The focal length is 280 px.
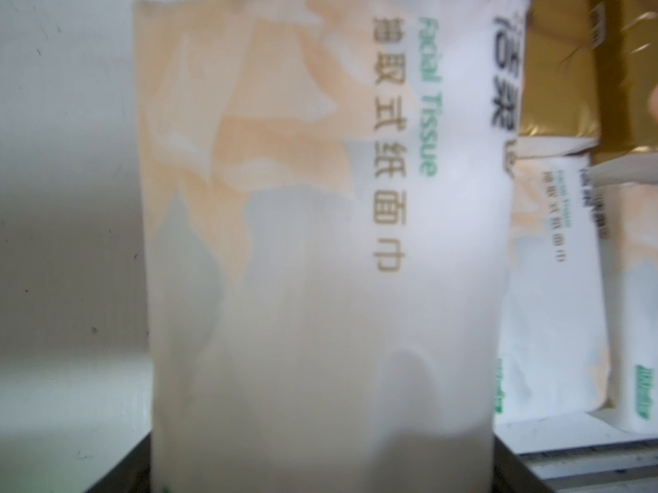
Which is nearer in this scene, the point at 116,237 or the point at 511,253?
the point at 511,253

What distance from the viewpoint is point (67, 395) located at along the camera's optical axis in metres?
0.17

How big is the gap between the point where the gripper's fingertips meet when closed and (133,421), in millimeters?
157

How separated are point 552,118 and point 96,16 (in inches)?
11.25

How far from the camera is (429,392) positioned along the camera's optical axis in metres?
0.06

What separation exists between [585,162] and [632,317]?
0.09 m

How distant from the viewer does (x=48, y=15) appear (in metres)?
0.18

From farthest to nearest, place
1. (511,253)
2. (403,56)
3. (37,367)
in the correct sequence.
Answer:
(37,367)
(511,253)
(403,56)

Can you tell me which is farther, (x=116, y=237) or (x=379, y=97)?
(x=116, y=237)

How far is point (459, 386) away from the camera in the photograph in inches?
2.51

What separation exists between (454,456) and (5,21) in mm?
327

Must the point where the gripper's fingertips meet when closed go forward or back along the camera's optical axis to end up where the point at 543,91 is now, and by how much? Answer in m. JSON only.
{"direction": "forward", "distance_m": 0.039}

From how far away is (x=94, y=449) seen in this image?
17.1 centimetres

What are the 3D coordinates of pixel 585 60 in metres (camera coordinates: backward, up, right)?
(-0.139, 0.086, 0.126)

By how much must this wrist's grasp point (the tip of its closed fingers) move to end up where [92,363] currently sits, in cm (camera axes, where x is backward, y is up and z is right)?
(-7.8, -2.1, -15.0)

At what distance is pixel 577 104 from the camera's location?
5.39 inches

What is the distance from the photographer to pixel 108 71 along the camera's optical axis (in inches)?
7.18

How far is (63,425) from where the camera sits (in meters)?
0.17

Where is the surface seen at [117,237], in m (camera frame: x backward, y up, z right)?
(-0.178, 0.005, -0.141)

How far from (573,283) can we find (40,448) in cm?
33.0

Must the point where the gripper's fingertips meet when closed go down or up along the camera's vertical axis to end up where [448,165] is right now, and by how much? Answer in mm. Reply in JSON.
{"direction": "up", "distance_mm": 66}

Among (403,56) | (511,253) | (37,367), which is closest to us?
(403,56)

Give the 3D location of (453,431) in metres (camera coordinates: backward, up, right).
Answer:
(-0.064, -0.039, 0.028)

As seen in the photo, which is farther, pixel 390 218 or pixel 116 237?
pixel 116 237

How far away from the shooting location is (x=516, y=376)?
14.6cm

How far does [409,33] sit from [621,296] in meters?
0.20

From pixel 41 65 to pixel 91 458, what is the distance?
243mm
